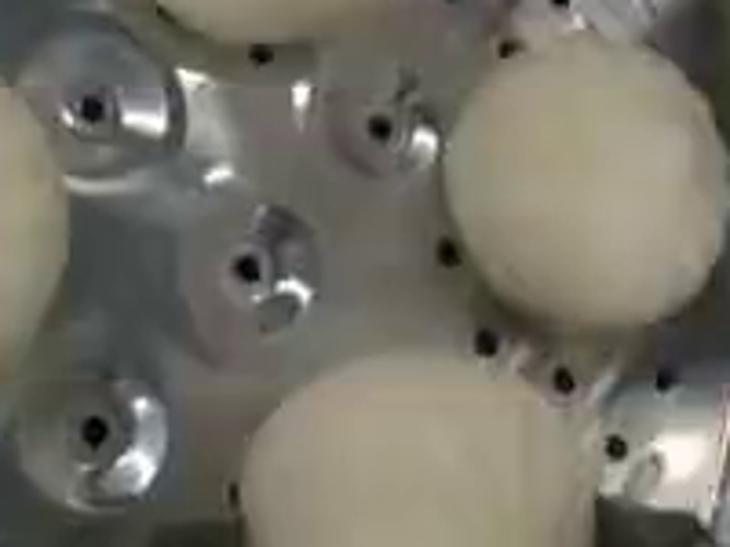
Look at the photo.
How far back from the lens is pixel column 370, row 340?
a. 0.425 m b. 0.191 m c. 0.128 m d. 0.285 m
d.
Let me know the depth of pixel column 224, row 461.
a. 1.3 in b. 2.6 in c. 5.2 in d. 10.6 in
d.
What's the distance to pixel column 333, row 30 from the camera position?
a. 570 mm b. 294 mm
b.
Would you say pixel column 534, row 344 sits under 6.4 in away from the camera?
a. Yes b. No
b.
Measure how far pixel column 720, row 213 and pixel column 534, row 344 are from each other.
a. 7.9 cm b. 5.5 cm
b.
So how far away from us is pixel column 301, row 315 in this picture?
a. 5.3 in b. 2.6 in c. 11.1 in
c.
